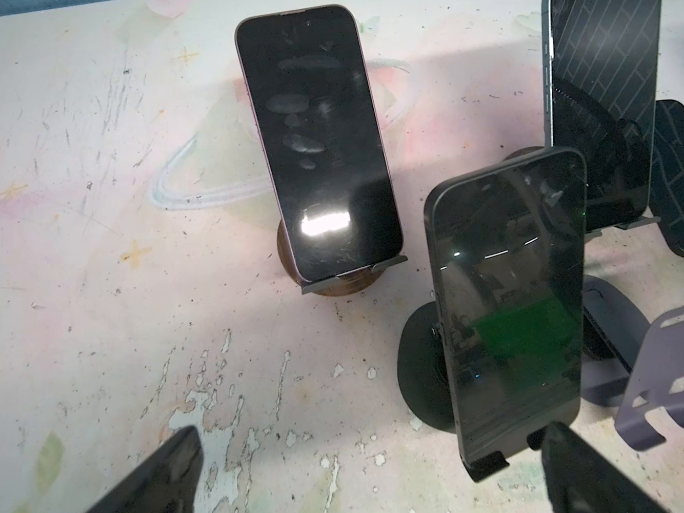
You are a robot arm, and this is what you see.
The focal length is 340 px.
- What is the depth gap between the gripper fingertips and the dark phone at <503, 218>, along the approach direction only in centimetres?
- 6.4cm.
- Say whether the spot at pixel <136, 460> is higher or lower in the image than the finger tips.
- The spot at pixel <136, 460> is lower in the image.
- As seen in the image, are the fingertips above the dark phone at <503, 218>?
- No.
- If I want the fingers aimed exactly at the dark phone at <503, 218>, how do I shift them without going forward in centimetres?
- Translate 5.5cm right and 3.3cm up.
